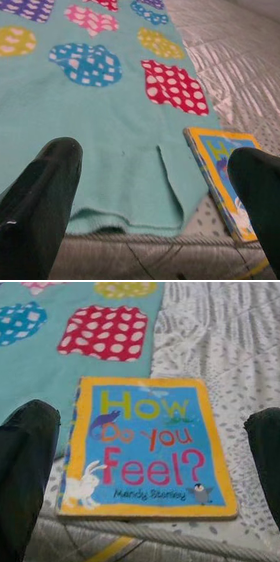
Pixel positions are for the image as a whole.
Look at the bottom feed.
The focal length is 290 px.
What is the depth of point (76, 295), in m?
0.570
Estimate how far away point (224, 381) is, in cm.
40.2
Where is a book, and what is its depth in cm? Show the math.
Pixel: (147, 445)
Edges: (68, 447), (220, 448)
Size in the image = sqrt((220 - 68)^2 + (448 - 447)^2) = 152 px
Real size: about 16.8 cm
Distance = focal length * real size / size in the image = 290 * 16.8 / 152 = 32.1 cm
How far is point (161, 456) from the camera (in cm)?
31.2
